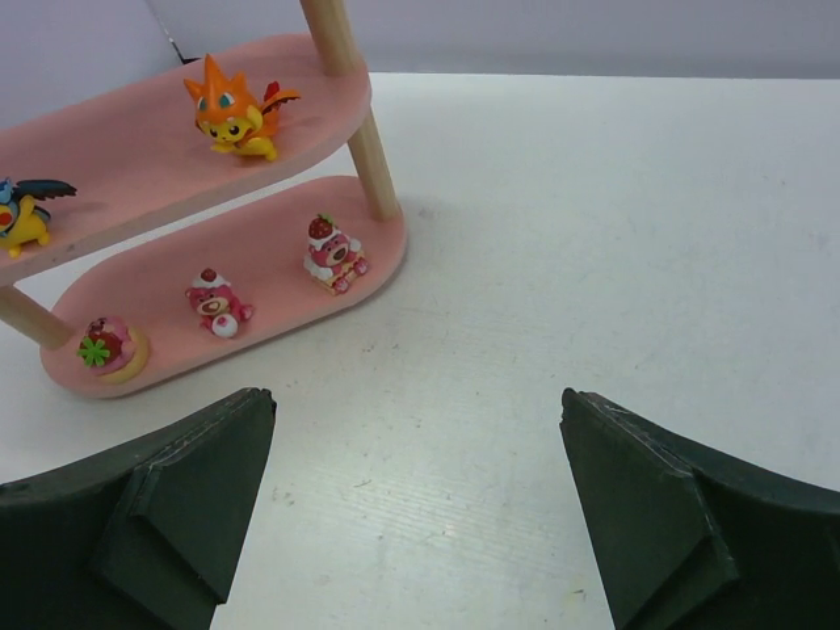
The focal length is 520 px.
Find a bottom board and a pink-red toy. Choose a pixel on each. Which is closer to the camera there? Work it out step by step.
Bottom board: at (252, 243), depth ≈ 55.3 cm
Pink-red toy: at (211, 295), depth ≈ 45.9 cm
Depths: 45.9 < 55.3
Answer: pink-red toy
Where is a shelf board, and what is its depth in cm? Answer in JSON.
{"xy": [129, 147], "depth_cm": 39.2}
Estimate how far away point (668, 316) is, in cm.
45.6
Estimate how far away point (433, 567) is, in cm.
37.9
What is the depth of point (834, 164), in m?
0.516
